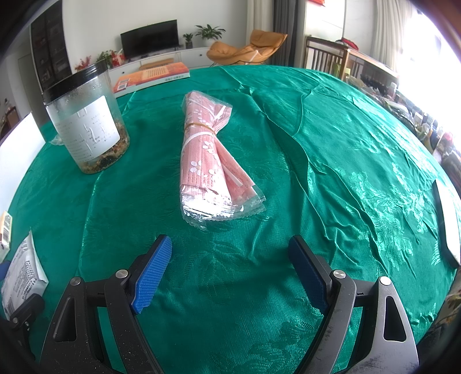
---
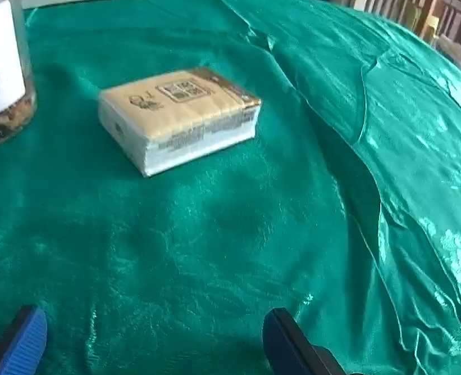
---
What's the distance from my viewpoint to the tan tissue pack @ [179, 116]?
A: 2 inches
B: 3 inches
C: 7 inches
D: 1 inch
C

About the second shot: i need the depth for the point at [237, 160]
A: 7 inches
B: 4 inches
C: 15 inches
A

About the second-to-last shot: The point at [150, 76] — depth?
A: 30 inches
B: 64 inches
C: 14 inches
C

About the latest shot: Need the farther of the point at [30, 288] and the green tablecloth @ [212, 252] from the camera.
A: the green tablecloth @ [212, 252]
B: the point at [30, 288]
A

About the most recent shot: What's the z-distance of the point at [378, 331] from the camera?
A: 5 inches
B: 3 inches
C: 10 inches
A

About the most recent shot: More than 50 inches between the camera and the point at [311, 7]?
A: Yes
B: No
B

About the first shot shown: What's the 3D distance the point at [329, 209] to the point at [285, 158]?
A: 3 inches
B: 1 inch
A

